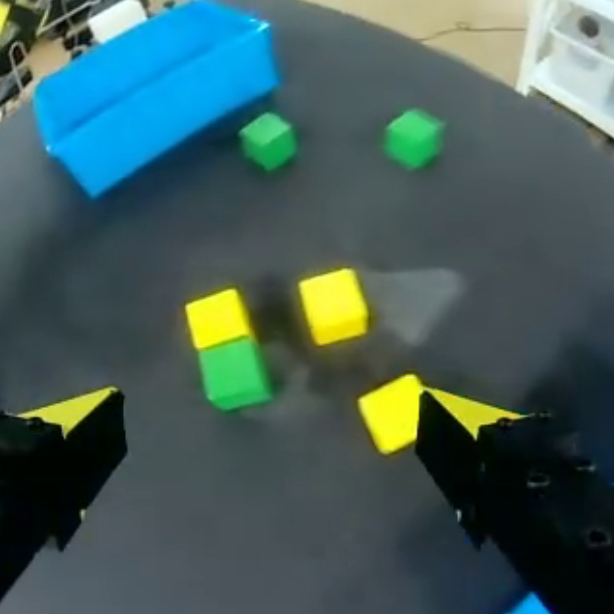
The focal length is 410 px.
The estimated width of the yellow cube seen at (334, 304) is 3 cm.
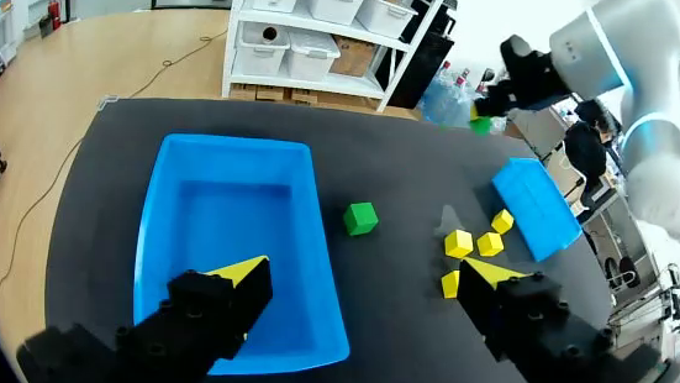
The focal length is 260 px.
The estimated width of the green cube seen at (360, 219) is 4 cm.
